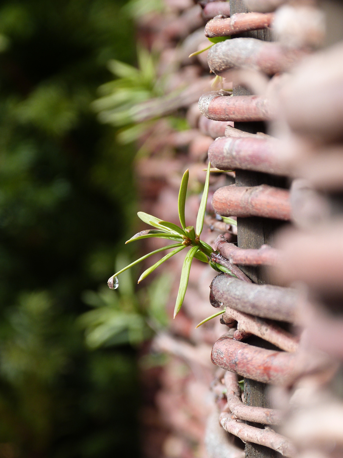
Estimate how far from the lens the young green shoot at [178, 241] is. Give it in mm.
Approx. 230 millimetres
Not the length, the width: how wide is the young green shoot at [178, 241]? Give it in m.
Approx. 0.043 metres
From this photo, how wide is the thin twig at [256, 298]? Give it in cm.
Approx. 1.0 centimetres
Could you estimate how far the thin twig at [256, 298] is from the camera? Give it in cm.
Approx. 18.5 centimetres
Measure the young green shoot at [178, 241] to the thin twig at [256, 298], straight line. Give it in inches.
Approx. 2.1 inches
